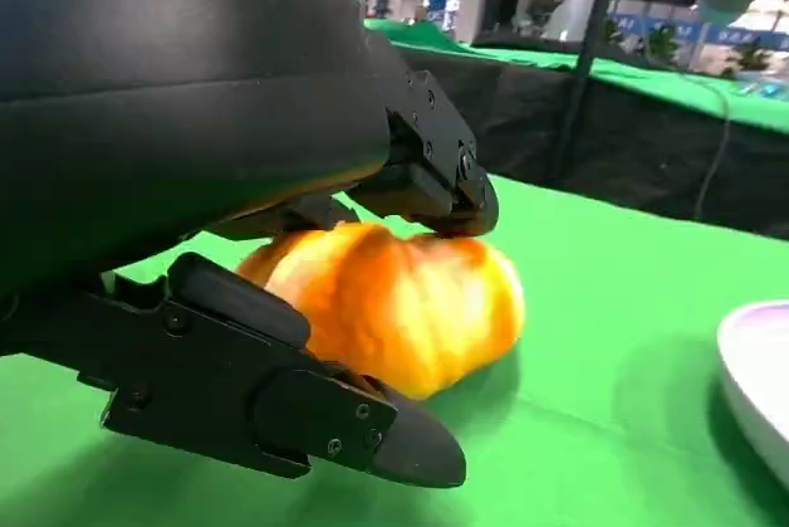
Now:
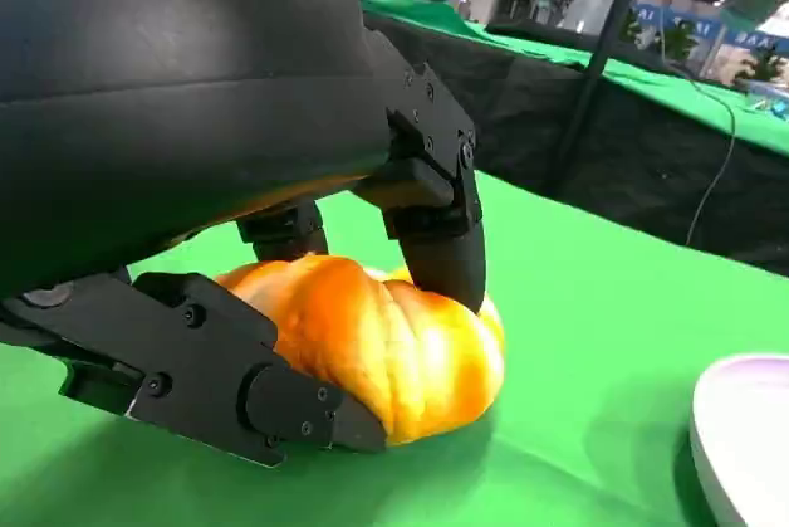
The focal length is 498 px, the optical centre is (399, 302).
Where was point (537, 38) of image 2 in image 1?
[522, 48]
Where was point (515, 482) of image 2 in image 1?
[547, 434]
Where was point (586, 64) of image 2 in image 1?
[573, 66]
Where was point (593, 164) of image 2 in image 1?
[591, 161]
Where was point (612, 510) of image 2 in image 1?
[647, 453]
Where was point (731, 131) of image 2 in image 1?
[725, 115]
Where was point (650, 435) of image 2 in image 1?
[677, 387]
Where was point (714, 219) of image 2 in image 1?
[718, 203]
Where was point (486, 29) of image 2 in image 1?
[472, 45]
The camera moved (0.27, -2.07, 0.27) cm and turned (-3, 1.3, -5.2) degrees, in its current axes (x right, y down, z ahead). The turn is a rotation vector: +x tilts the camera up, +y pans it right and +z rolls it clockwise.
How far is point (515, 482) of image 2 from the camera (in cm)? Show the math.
Same point in image 1: (547, 434)
Lens distortion: small
Corrected for the turn = (547, 434) rotated by (3, -1.3, 5.2) degrees = (522, 418)
Disparity in y = 418 − 482 = -64 px
Pixels from centre = 418 − 302 = 116 px
Depth = (focal length × move down − pixels from centre × move ahead) / disparity = (498 × (-2.07) − 116 × 0.27) / (-64) = (-1030.86 − 31.32) / (-64) = -1062.18 / (-64) = 16.6 cm
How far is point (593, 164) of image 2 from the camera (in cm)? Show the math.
Same point in image 1: (591, 161)
Lens distortion: small
Corrected for the turn = (591, 161) rotated by (3, -1.3, 5.2) degrees = (594, 152)
Disparity in y = 152 − 164 = -12 px
Pixels from centre = 152 − 302 = -150 px
Depth = (focal length × move down − pixels from centre × move ahead) / disparity = (498 × (-2.07) − (-150) × 0.27) / (-12) = (-1030.86 − (-40.5)) / (-12) = -990.36 / (-12) = 82.5 cm
